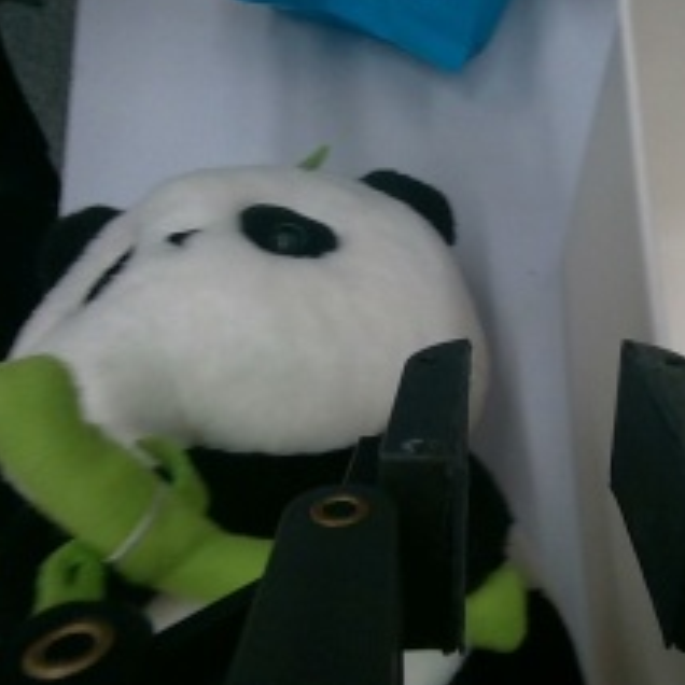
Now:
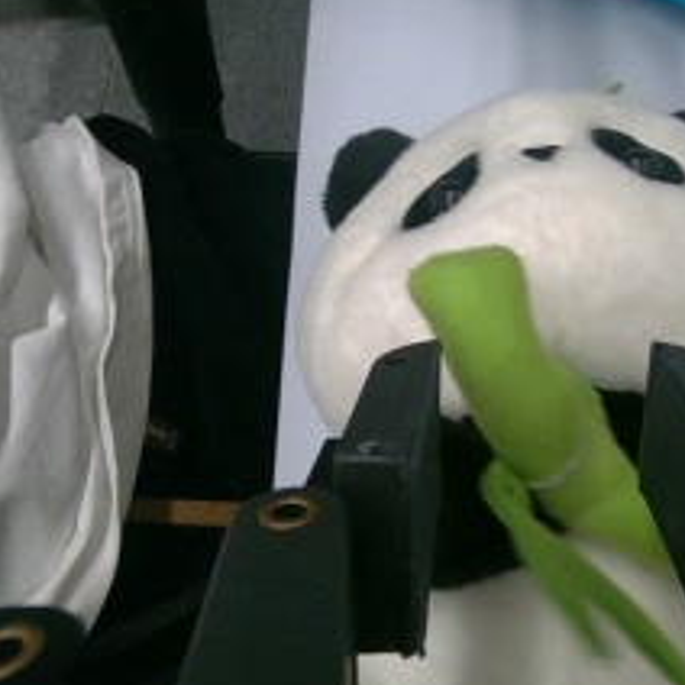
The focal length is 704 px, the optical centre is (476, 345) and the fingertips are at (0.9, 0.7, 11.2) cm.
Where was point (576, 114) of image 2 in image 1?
[227, 196]
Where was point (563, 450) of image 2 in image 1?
[120, 528]
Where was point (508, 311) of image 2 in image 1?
[42, 413]
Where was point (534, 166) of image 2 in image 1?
[167, 253]
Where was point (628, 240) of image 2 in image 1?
[236, 320]
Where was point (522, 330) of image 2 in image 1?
[63, 427]
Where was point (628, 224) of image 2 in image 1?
[238, 304]
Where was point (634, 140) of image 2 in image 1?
[293, 213]
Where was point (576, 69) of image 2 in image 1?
[329, 123]
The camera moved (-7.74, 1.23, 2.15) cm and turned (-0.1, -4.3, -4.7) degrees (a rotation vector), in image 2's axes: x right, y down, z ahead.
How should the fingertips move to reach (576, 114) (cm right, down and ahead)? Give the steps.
In image 1: (227, 196)
Lens distortion: small
Without the rotation = (227, 196) rotated by (0.1, 4.3, 4.7) degrees = (298, 181)
Disparity in x = 298 - 576 = -278 px
Pixels from centre = 298 - 476 = -178 px
Depth = (focal length × move right - pixels from centre × move ahead) / disparity = (704 × (-7.74) - (-178) × 2.15) / (-278) = (-5448.96 - (-382.7)) / (-278) = -5066.26 / (-278) = 18.2 cm
Right of the camera = (x - centre x) × depth / focal length = (576 - 476) × 18.2 / 704 = 2.6 cm
Down from the camera = (y - centre y) × depth / focal length = (114 - 345) × 18.2 / 704 = -6.0 cm
Offset = (right, down, depth) - fingertips = (2.6, -6.0, 18.2) - (0.9, 0.7, 11.2) = (1.7, -6.7, 7.0) cm
Between the fingers? no
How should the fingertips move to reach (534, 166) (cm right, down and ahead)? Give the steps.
In image 1: (167, 253)
Lens distortion: small
Without the rotation = (167, 253) rotated by (0.1, 4.3, 4.7) degrees = (236, 232)
Disparity in x = 236 - 534 = -298 px
Pixels from centre = 236 - 476 = -240 px
Depth = (focal length × move right - pixels from centre × move ahead) / disparity = (704 × (-7.74) - (-240) × 2.15) / (-298) = (-5448.96 - (-516)) / (-298) = -4932.96 / (-298) = 16.6 cm
Right of the camera = (x - centre x) × depth / focal length = (534 - 476) × 16.6 / 704 = 1.4 cm
Down from the camera = (y - centre y) × depth / focal length = (166 - 345) × 16.6 / 704 = -4.2 cm
Offset = (right, down, depth) - fingertips = (1.4, -4.2, 16.6) - (0.9, 0.7, 11.2) = (0.5, -4.9, 5.4) cm
Between the fingers? no
